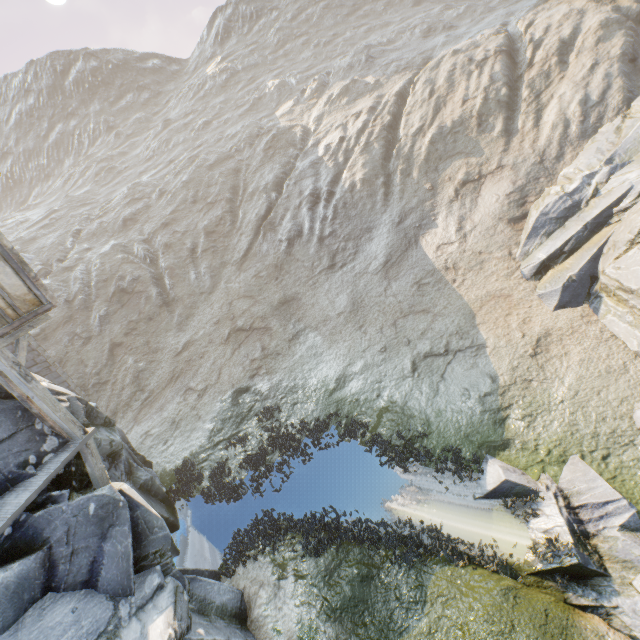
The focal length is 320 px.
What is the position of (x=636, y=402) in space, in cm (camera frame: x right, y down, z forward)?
(985, 257, 996)

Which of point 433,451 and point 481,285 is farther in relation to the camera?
point 481,285

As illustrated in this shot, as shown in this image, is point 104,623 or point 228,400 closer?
point 104,623

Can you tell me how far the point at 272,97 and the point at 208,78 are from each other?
26666mm

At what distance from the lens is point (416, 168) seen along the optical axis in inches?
971

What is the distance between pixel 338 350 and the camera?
1817 centimetres

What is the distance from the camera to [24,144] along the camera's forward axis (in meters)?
76.8

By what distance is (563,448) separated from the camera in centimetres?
995

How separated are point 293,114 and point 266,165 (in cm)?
1348

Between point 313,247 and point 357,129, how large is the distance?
15602 mm

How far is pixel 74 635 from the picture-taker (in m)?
6.40

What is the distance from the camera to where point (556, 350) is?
1246 cm

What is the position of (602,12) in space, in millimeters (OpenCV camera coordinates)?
(19781, -21531, 22406)

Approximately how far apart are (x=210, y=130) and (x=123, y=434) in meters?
50.3

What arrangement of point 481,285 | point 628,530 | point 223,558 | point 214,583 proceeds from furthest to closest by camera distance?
1. point 481,285
2. point 223,558
3. point 214,583
4. point 628,530

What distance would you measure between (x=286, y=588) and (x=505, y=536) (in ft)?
21.0

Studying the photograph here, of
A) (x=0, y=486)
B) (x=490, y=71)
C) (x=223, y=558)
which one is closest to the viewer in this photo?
(x=0, y=486)

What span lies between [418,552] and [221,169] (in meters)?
41.4

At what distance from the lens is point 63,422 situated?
7816 millimetres

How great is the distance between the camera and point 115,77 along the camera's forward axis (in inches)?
3113

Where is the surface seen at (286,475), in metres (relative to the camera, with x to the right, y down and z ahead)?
(-1.37, 6.36, 13.08)

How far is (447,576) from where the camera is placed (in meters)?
8.30

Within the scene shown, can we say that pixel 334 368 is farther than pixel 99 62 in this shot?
No
